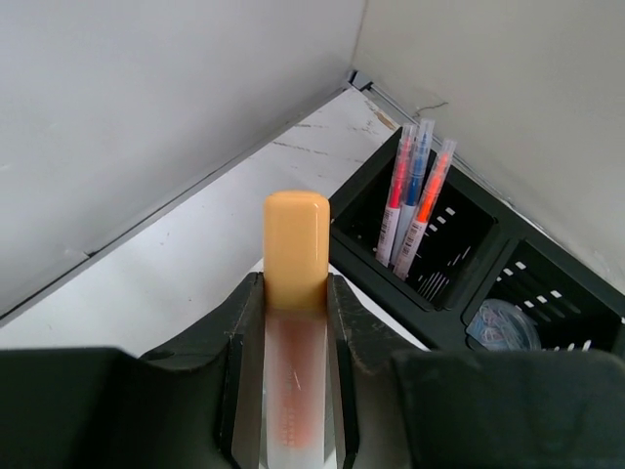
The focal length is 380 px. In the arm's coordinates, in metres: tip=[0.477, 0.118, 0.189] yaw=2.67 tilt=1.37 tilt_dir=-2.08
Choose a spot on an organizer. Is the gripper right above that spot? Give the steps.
Organizer: at (480, 253)
Spot straight below the gripper: (300, 281)
Gap right in the image ≈ 0.112 m
Gap up in the image ≈ 0.040 m
Image right, in the arm's axes = (cos(yaw), sin(yaw)) = (cos(2.67), sin(2.67)) = (-0.891, 0.454)
Image up, in the arm's axes = (-sin(yaw), cos(yaw)) = (-0.454, -0.891)
Move = gap right × image right + gap up × image up = 0.112 × (-0.891, 0.454) + 0.040 × (-0.454, -0.891) = (-0.118, 0.015) m
Goal = tip + move = (0.477, 0.118) + (-0.118, 0.015) = (0.359, 0.133) m
Length of the move = √((-0.118)² + 0.015²) = 0.119 m
Lined up (within 0.02 m)? 0.119 ≥ 0.02, so no
